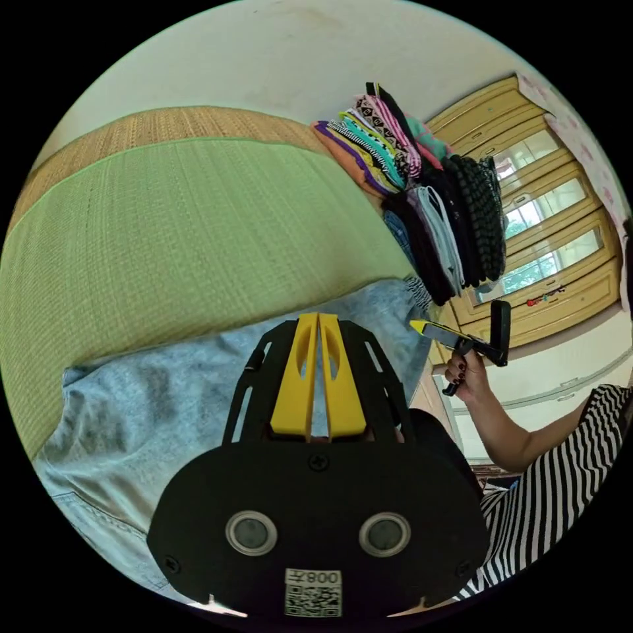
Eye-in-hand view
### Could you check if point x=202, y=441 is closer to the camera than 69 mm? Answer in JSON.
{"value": false}

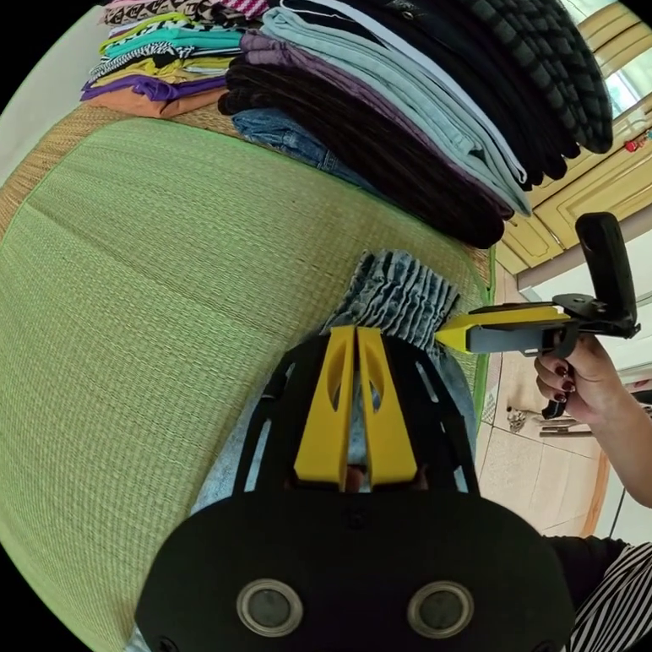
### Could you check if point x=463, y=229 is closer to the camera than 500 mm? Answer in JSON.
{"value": true}

